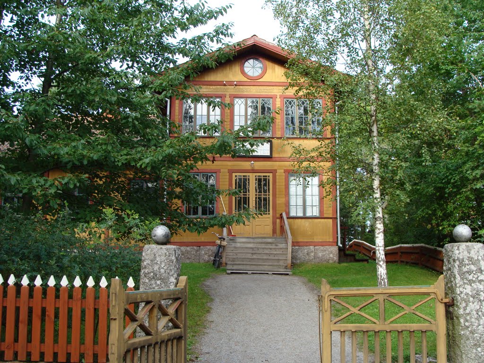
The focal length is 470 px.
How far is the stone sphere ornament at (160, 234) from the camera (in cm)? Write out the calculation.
Opposite edges: (160, 224), (160, 244)
True span ~ 20.9 cm
Apparent span = 244 - 224 = 20 px
Distance from the camera = focal length * true span / apparent span = 470 * 20.9 / 20 = 491.1 cm
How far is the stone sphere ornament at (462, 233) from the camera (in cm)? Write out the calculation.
Opposite edges: (452, 233), (472, 233)
True span ~ 20.4 cm
Apparent span = 472 - 452 = 20 px
Distance from the camera = focal length * true span / apparent span = 470 * 20.4 / 20 = 479.4 cm
